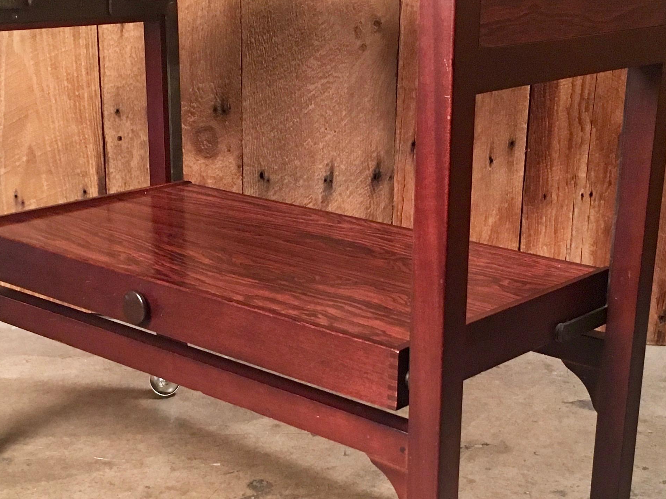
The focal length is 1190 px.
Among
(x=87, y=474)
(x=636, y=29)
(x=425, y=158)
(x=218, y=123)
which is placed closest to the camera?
(x=425, y=158)

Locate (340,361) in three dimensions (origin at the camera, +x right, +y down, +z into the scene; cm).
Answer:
(1, 13, 137)

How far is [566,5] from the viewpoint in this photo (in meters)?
1.35

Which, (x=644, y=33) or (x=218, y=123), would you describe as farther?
(x=218, y=123)

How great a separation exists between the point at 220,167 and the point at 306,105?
0.24m

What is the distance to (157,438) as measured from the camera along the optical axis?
205cm

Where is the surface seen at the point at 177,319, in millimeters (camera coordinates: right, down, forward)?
(-203, 92, 1548)

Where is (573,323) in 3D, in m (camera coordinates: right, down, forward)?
(0.31, 0.10, 1.55)

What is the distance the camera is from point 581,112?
2.41 m

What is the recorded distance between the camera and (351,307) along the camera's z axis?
4.86 ft

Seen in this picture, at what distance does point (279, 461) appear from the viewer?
6.50ft

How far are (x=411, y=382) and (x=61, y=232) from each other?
0.75m

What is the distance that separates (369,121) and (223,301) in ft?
3.53

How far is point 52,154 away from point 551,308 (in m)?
1.45

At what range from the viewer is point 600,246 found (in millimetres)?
2492

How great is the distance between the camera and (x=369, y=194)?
2.52 meters

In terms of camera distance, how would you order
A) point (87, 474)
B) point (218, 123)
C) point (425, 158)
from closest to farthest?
point (425, 158)
point (87, 474)
point (218, 123)

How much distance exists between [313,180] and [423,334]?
127 centimetres

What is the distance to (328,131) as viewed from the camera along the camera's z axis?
2499 millimetres

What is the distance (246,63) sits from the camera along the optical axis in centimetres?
249

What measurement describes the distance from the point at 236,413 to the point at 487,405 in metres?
0.47

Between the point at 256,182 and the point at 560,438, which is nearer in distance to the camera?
the point at 560,438
